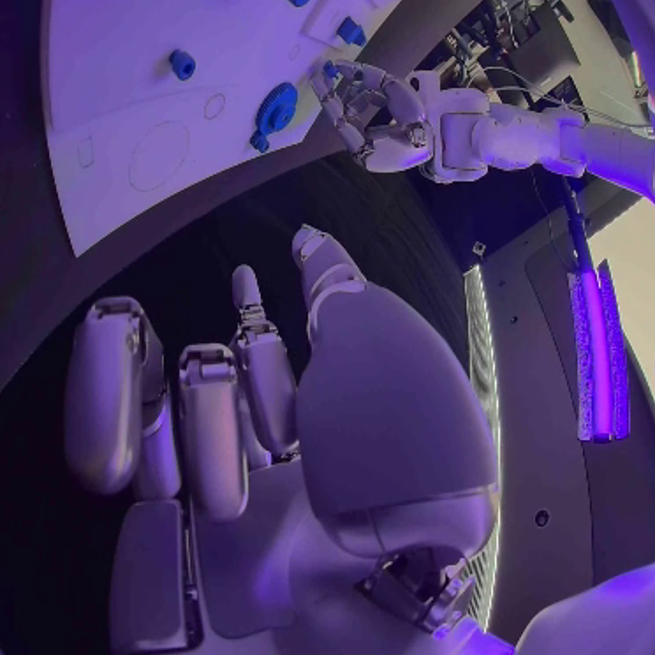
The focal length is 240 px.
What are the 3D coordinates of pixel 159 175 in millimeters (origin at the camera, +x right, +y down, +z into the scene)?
(-157, -116, 170)

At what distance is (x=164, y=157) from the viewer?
161 millimetres

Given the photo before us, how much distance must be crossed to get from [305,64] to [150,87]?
19.0 cm

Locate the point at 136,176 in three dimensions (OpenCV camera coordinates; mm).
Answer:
(-162, -104, 146)

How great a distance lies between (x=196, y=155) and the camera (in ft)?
0.649

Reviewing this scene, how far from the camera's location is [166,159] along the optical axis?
6.49 inches

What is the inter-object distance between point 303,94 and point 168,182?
20.8 cm

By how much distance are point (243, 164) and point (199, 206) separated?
0.083 metres

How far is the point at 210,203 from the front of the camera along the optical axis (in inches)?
12.20

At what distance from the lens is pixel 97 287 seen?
0.625 ft

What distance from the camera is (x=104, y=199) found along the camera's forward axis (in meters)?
0.128

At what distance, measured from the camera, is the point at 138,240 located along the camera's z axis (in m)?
0.215

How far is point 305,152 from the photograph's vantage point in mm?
470

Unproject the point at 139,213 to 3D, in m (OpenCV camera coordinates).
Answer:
(-0.195, -0.095, 0.188)

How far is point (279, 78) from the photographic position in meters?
0.201

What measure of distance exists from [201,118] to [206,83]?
3.3 centimetres

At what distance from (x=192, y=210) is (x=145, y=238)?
7.8cm
